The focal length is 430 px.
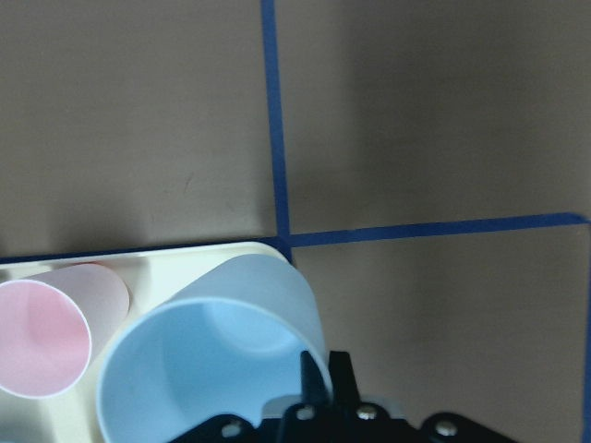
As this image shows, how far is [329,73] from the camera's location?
1.012 feet

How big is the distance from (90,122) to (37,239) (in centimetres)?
10.1

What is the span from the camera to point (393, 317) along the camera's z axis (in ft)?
1.104

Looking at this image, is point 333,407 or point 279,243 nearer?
point 333,407

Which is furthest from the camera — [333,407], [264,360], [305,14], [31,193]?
[31,193]

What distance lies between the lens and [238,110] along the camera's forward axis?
1.028ft

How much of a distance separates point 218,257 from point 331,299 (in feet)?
0.307

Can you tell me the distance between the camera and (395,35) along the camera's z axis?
11.96 inches

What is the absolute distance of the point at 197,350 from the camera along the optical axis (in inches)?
7.34

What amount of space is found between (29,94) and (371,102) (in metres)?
0.251

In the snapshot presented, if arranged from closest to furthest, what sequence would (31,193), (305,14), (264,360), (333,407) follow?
(333,407) → (264,360) → (305,14) → (31,193)

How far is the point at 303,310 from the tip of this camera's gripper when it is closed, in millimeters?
26

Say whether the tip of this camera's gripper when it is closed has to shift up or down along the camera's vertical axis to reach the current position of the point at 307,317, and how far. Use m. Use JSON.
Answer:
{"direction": "up", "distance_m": 0.023}

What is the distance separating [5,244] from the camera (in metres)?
0.332

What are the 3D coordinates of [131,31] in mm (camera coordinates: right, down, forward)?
(-119, -137, 306)

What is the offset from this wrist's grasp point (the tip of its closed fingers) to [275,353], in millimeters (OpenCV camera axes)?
(-23, 4, 41)

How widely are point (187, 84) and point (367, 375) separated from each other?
10.39 inches

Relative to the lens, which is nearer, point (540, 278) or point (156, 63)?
point (156, 63)

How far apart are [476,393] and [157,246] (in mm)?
280

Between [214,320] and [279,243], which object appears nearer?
[214,320]

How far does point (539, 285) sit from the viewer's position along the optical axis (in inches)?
13.01

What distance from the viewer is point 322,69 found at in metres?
0.308

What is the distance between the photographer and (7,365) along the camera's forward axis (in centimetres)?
27.0

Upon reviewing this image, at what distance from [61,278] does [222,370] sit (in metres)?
0.145

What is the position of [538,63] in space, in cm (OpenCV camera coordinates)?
(17.2, -11.5, 30.5)

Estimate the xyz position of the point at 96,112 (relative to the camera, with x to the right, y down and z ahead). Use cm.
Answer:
(-14.8, -8.2, 31.5)

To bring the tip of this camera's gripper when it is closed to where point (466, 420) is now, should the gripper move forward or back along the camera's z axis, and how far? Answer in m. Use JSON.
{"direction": "back", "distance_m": 0.052}
